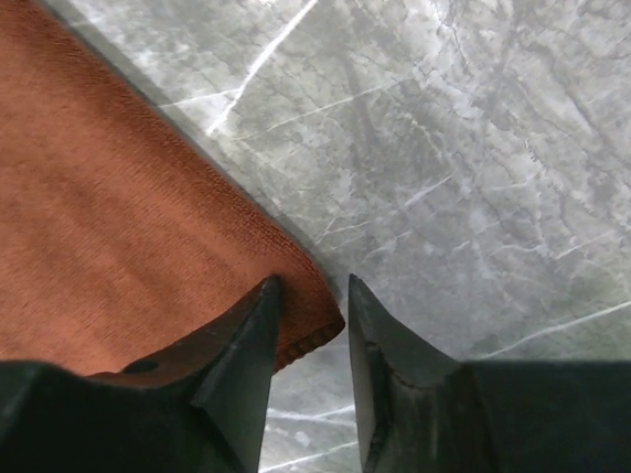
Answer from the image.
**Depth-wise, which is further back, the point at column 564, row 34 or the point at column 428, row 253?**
point at column 428, row 253

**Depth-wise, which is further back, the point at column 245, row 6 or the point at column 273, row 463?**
point at column 273, row 463

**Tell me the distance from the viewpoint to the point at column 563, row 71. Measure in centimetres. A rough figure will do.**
13

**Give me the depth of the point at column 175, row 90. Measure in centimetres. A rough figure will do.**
13

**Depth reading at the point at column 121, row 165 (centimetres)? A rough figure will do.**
13

